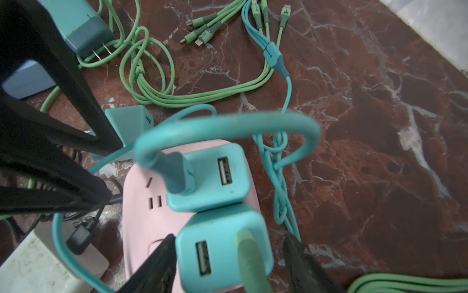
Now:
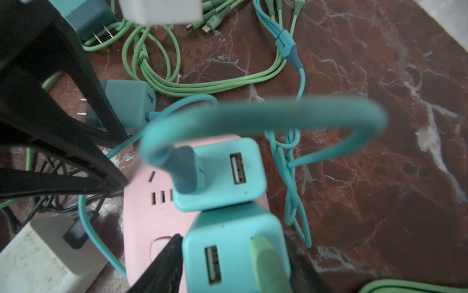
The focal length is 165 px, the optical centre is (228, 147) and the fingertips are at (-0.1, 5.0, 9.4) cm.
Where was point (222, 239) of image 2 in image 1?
[211, 234]
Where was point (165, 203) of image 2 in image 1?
[162, 206]
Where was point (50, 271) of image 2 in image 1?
[53, 276]
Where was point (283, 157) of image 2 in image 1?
[270, 159]
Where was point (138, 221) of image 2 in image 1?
[136, 225]
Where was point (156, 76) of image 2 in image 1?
[152, 89]
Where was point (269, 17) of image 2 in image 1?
[257, 31]
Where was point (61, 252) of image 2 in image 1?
[63, 258]
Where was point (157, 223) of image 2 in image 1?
[154, 226]
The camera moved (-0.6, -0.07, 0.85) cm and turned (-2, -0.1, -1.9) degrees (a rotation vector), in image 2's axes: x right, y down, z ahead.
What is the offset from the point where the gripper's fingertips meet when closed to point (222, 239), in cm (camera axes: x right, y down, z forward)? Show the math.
Match in image 1: (211, 234)
Lens distortion: small
Without the rotation = (211, 234) rotated by (2, 0.1, 1.9) degrees = (209, 226)
Parallax in x = 209 − 222 = -13 px
Pixels from centre = 209 − 228 = -19 px
Depth = (focal length × move right − pixels from centre × move ahead) ÷ parallax = (165 × (-0.6) − (-19) × 0.85) ÷ (-13) = (-99 − (-16.15)) ÷ (-13) = -82.85 ÷ (-13) = 6.4 cm
Right of the camera ≈ -0.2 cm
Down from the camera ≈ 3.3 cm
From the fingertips = (right, down, depth) − fingertips = (-0.2, 3.3, 6.4) − (-0.1, 5.0, 9.4) = (-0.1, -1.7, -3.0) cm
Between the fingers? no
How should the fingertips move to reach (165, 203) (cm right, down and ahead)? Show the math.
Match in image 1: (162, 206)
Lens distortion: small
Without the rotation = (162, 206) rotated by (2, 0.1, 1.9) degrees = (161, 197)
Parallax in y = 197 − 203 = -6 px, too small to triangulate
Depth ≈ 11.2 cm
Right of the camera ≈ -4.2 cm
Down from the camera ≈ 3.5 cm
From the fingertips = (right, down, depth) − fingertips = (-4.2, 3.5, 11.2) − (-0.1, 5.0, 9.4) = (-4.1, -1.5, 1.8) cm
Between the fingers? no
